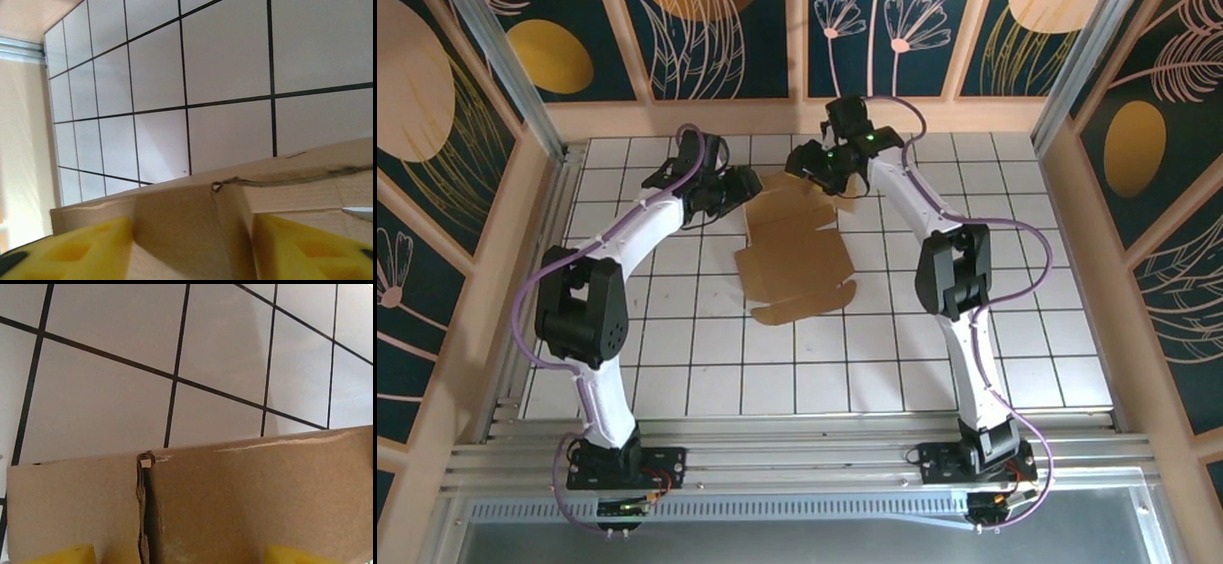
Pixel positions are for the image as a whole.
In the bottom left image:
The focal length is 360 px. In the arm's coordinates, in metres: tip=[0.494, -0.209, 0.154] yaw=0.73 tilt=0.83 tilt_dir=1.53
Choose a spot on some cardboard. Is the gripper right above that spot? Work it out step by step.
Cardboard: pixel (248, 519)
Going straight down, the gripper lands at: (178, 561)
Error right in the image ≈ 0.013 m
Error up in the image ≈ 0.011 m
Image right, in the arm's axes = (cos(yaw), sin(yaw)) = (cos(0.73), sin(0.73)) = (0.745, 0.667)
Image up, in the arm's axes = (-sin(yaw), cos(yaw)) = (-0.667, 0.745)
Move = error right · image right + error up · image up = 0.013 · (0.745, 0.667) + 0.011 · (-0.667, 0.745) = (0.002, 0.017) m
Target = tip + move = (0.494, -0.209) + (0.002, 0.017) = (0.496, -0.192) m
Distance to move = √(0.002² + 0.017²) = 0.017 m
Lined up (within 0.02 m)? 0.017 < 0.02, so yes
